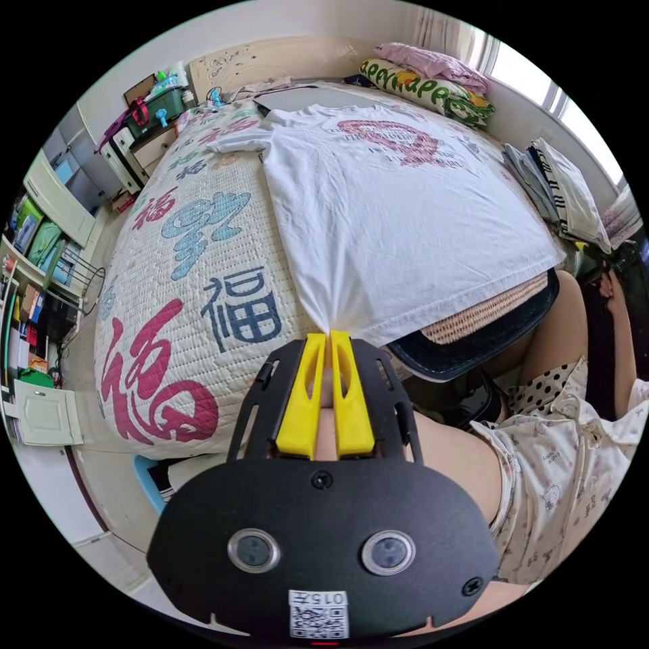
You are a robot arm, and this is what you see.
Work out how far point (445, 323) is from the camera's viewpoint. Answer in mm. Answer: About 226 millimetres
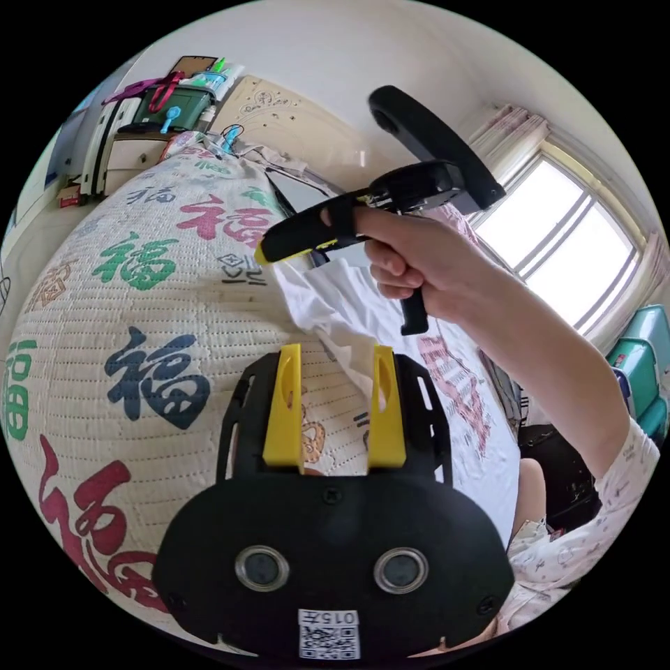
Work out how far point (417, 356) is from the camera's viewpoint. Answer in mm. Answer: About 387 millimetres
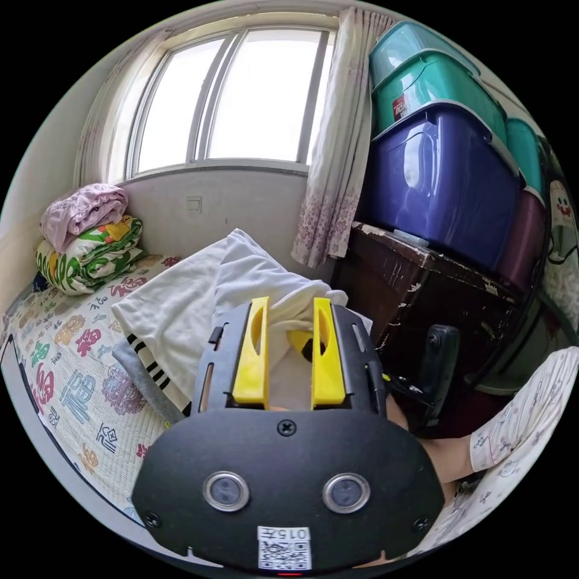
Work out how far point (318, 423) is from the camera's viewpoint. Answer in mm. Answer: About 48 millimetres
